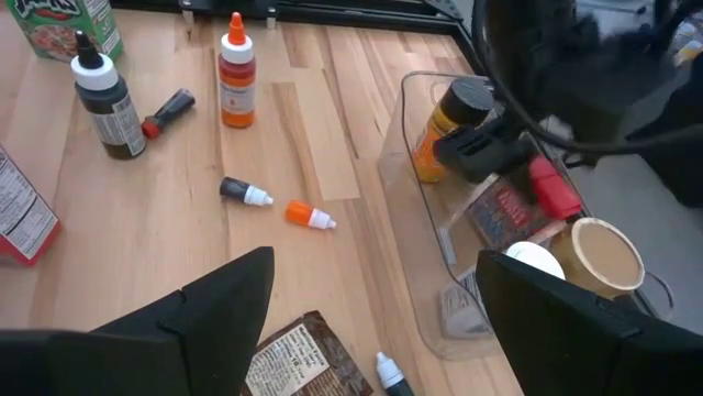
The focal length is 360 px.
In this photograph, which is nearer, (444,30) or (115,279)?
(115,279)

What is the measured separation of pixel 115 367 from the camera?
0.147 feet

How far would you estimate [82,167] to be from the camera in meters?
0.321

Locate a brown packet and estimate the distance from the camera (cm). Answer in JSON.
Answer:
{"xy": [302, 358], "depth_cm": 27.9}

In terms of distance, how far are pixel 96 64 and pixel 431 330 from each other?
344 mm

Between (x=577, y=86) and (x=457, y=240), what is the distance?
0.625 feet

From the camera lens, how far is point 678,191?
6.290 ft

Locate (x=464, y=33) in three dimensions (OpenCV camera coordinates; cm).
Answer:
(19.3, -27.7, 58.9)

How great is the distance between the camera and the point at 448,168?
277 millimetres

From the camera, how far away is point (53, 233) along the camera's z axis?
27.8cm

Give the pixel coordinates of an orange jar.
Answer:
(446, 125)

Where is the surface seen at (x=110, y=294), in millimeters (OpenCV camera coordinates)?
(-183, 72, 271)

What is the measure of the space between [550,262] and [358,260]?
16.1 centimetres

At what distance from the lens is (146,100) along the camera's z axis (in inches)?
14.95

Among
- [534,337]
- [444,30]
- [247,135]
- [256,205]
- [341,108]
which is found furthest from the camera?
[444,30]

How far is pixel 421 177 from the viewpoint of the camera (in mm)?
399

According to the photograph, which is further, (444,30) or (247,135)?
(444,30)

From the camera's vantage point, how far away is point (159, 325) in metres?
0.060

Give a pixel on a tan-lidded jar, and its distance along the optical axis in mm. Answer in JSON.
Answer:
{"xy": [603, 255], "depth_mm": 260}

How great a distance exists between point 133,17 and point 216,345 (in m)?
0.517
